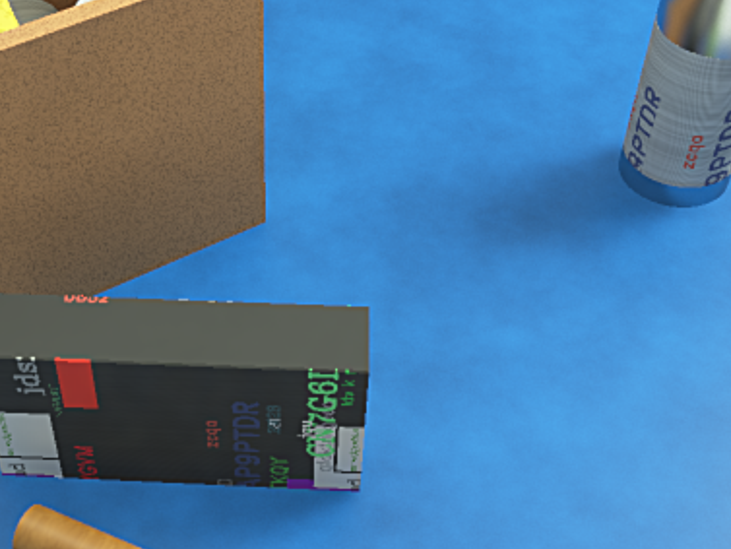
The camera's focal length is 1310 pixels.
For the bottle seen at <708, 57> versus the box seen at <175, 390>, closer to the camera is the box.
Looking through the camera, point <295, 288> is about 28.0 inches away.
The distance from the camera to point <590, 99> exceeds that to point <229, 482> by 8.7 inches.
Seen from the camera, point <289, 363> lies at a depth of 22.0 inches.
